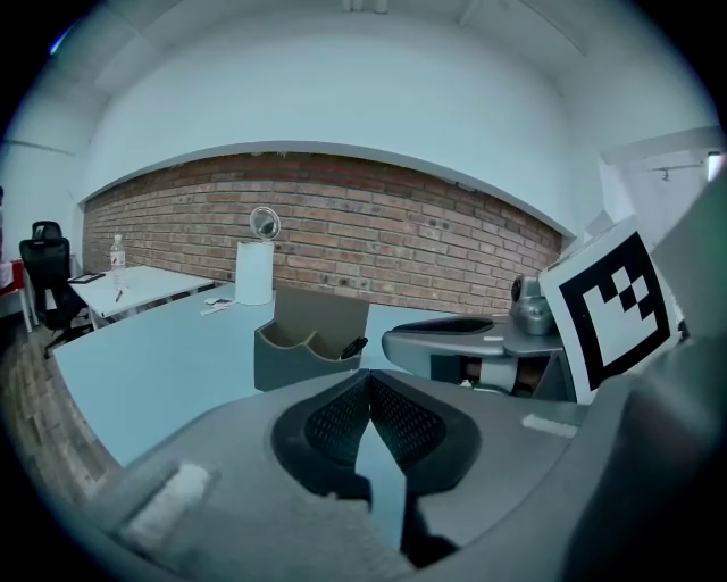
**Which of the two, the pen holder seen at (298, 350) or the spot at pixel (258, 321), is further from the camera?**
The spot at pixel (258, 321) is the farther one.

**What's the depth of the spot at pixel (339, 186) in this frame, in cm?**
It's about 69.2 cm away.

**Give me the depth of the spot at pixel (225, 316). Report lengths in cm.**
It's about 41.5 cm away.

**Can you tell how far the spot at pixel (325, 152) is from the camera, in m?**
It's 0.615 m away.

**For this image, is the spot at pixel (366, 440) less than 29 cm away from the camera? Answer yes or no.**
Yes.

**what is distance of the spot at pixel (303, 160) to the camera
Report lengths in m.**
Looks like 0.655 m.

